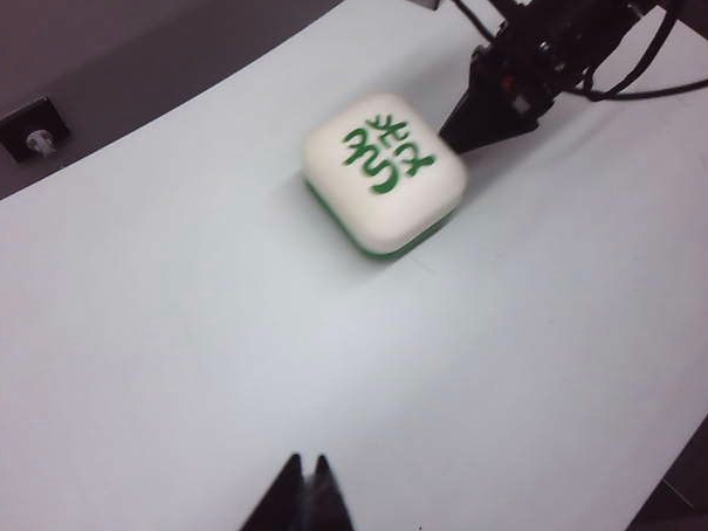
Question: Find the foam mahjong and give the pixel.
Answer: (384, 173)

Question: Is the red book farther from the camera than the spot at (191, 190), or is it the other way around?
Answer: This image doesn't seem to have a red book in it.

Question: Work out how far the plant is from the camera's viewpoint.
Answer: This photo doesn't show any plant.

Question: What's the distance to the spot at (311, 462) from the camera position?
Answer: 0.332 metres.

